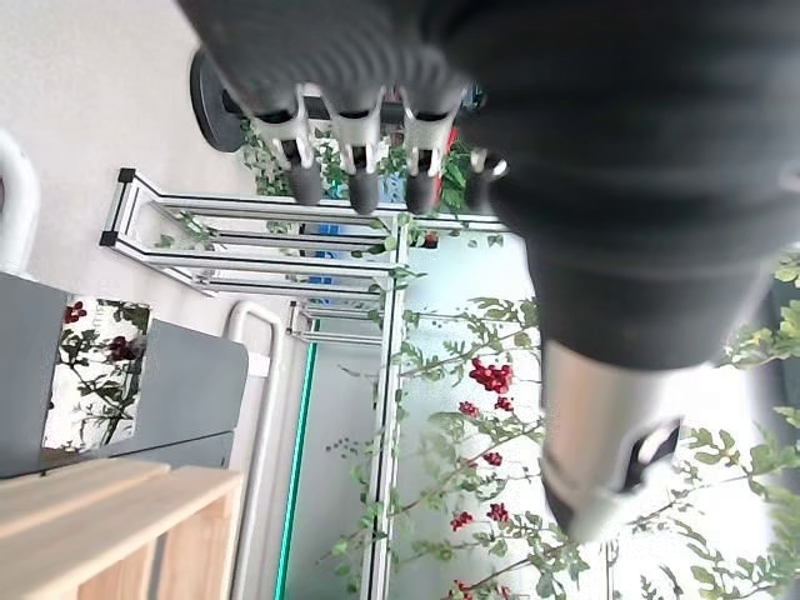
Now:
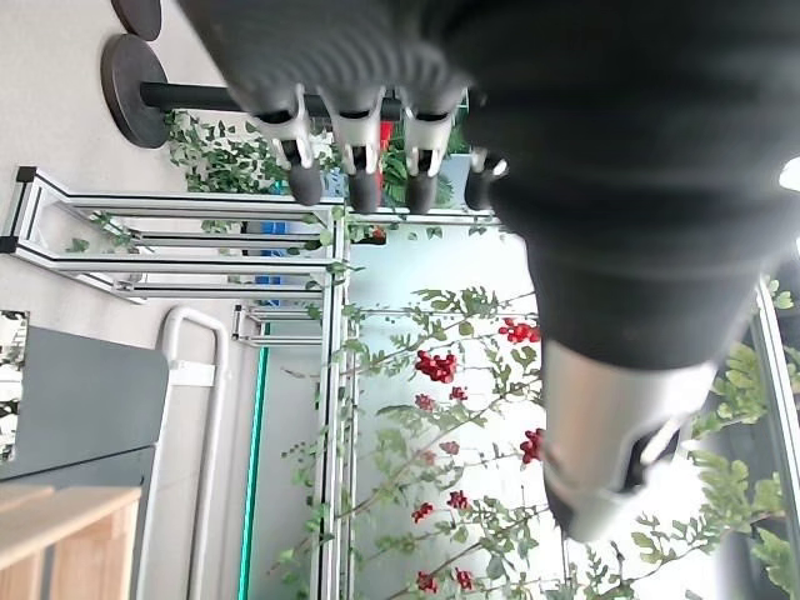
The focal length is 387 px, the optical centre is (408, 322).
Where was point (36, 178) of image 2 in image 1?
[135, 179]
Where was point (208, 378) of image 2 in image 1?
[264, 369]
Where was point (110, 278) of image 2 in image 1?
[190, 272]
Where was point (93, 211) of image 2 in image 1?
[179, 211]
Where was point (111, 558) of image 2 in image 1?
[219, 533]
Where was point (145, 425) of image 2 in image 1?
[226, 411]
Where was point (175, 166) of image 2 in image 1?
[248, 169]
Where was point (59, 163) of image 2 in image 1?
[154, 165]
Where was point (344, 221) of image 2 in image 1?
[407, 227]
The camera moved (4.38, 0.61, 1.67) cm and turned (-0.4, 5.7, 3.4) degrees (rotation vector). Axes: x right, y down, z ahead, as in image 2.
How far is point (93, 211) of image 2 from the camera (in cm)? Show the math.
Match in image 1: (179, 211)
Lens distortion: small
Without the rotation = (179, 211) rotated by (0.4, -5.7, -3.4) degrees = (116, 216)
Parallax in x = 116 - 93 = 23 px
Pixels from centre = 116 - 408 = -292 px
Depth = (focal length · move right - pixels from centre · move ahead) / parallax = (387 · 4.38 - (-292) · 1.67) / 23 = (1695.06 - (-487.64)) / 23 = 2182.7 / 23 = 94.9 cm
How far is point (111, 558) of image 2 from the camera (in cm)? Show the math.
Match in image 1: (219, 533)
Lens distortion: small
Without the rotation = (219, 533) rotated by (0.4, -5.7, -3.4) degrees = (183, 553)
Parallax in x = 183 - 111 = 72 px
Pixels from centre = 183 - 408 = -225 px
Depth = (focal length · move right - pixels from centre · move ahead) / parallax = (387 · 4.38 - (-225) · 1.67) / 72 = (1695.06 - (-375.75)) / 72 = 2070.81 / 72 = 28.8 cm
